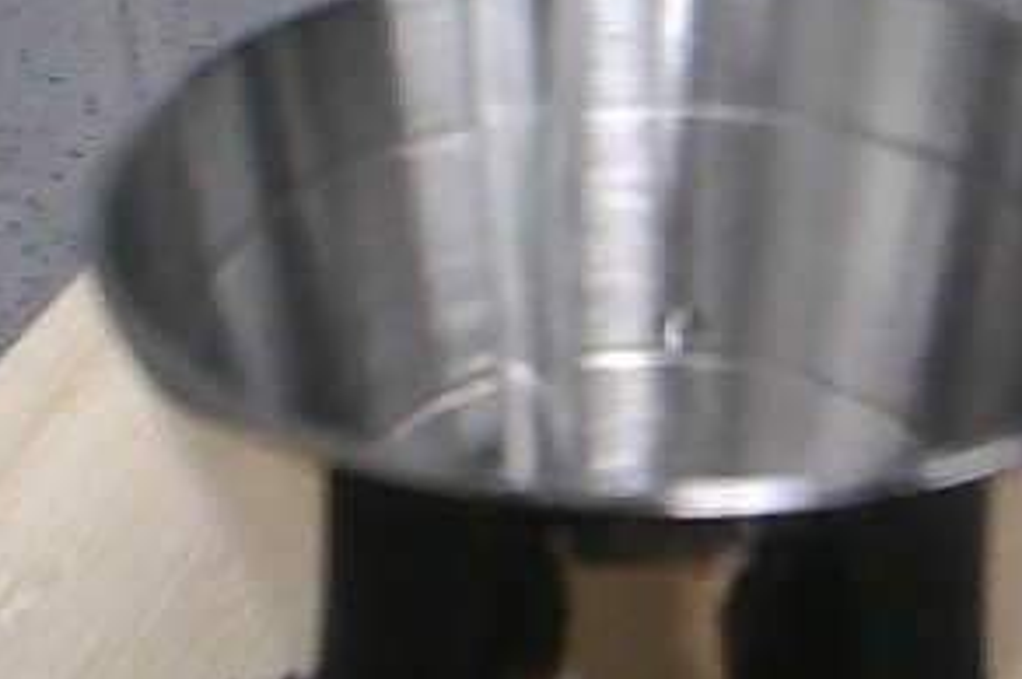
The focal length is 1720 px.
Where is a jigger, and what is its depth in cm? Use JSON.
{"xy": [866, 246], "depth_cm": 9.9}
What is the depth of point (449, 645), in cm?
6.2
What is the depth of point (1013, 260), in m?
0.092
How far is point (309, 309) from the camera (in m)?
0.092
